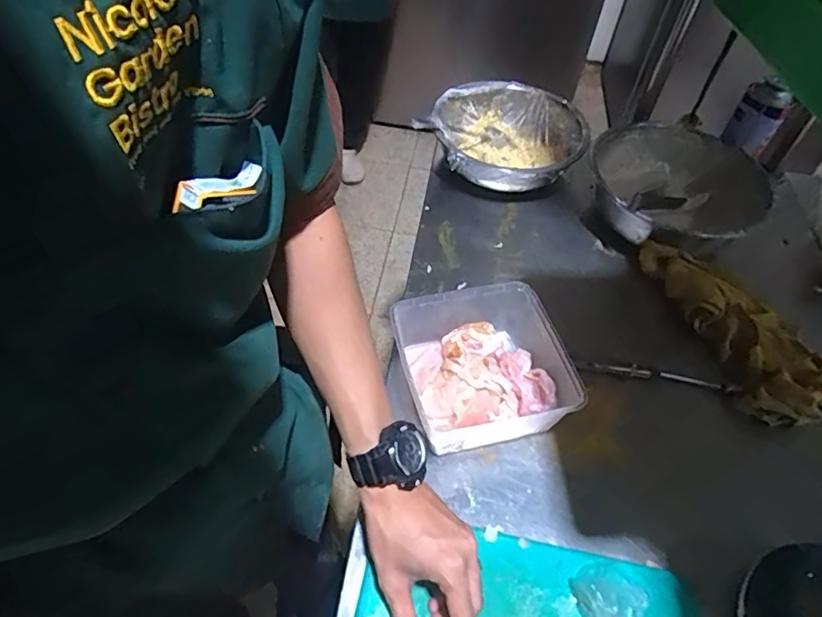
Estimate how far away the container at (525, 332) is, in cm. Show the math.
Edges: (406, 382), (562, 344)
True span: about 17.6 cm
Span in the image = sqrt((562 - 406)^2 + (382 - 344)^2) = 161 px
Focal length: about 540 px
Distance from the camera = focal length * true span / span in the image = 540 * 17.6 / 161 = 59.0 cm
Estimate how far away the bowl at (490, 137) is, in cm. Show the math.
Edges: (411, 127), (589, 128)
True span: about 28.6 cm
Span in the image = sqrt((589 - 411)^2 + (128 - 127)^2) = 178 px
Distance from the camera = focal length * true span / span in the image = 540 * 28.6 / 178 = 86.8 cm
